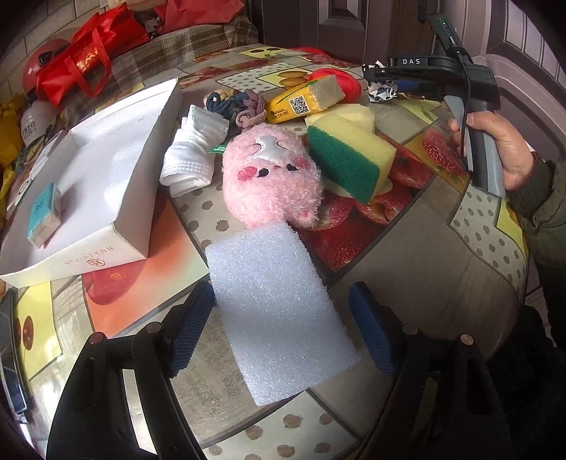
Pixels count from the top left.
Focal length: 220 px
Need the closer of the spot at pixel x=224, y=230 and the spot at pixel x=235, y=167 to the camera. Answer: spot at pixel x=235, y=167
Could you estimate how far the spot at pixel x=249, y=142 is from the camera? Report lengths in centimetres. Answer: 12.6
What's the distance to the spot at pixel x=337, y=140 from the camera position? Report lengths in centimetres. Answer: 12.6
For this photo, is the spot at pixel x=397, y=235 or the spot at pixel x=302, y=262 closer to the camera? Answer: spot at pixel x=302, y=262
